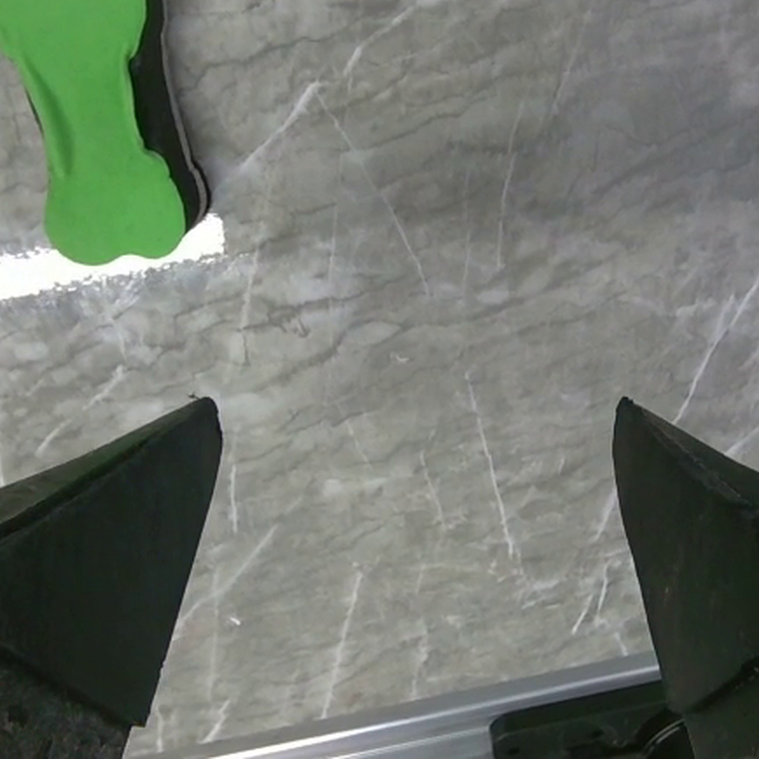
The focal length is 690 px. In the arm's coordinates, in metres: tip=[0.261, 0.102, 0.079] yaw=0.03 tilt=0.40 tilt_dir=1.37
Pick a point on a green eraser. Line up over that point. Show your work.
Green eraser: at (70, 11)
Going straight down, the gripper lands at: (399, 288)
Error right in the image ≈ -0.072 m
Error up in the image ≈ 0.079 m
Image right, in the arm's axes = (cos(yaw), sin(yaw)) = (cos(0.03), sin(0.03)) = (1.000, 0.030)
Image up, in the arm's axes = (-sin(yaw), cos(yaw)) = (-0.030, 1.000)
Move = error right × image right + error up × image up = -0.072 × (1.000, 0.030) + 0.079 × (-0.030, 1.000) = (-0.074, 0.077) m
Goal = tip + move = (0.261, 0.102) + (-0.074, 0.077) = (0.187, 0.179) m
Distance to move = √((-0.074)² + 0.077²) = 0.107 m
Already lined up (within 0.02 m)? 0.107 ≥ 0.02, so no
